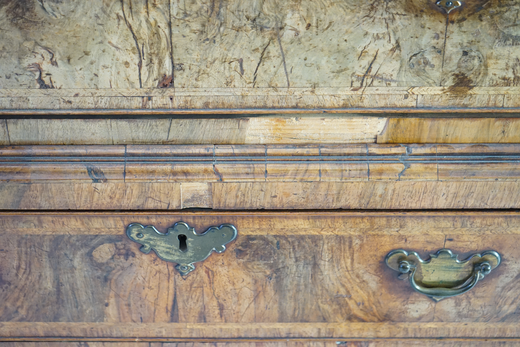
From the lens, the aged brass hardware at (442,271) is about 16 in away.
